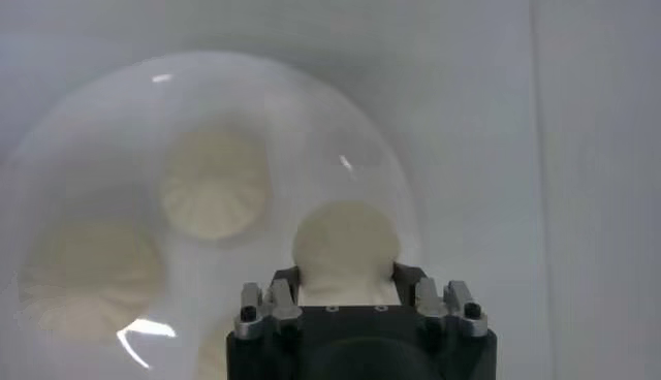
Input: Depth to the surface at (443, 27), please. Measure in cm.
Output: 33.6
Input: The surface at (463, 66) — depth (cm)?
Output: 34.3
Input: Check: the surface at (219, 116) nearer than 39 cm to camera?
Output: Yes.
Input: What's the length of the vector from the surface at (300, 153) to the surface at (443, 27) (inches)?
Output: 7.8
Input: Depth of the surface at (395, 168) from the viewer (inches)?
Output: 11.6
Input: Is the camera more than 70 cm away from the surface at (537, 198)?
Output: No.
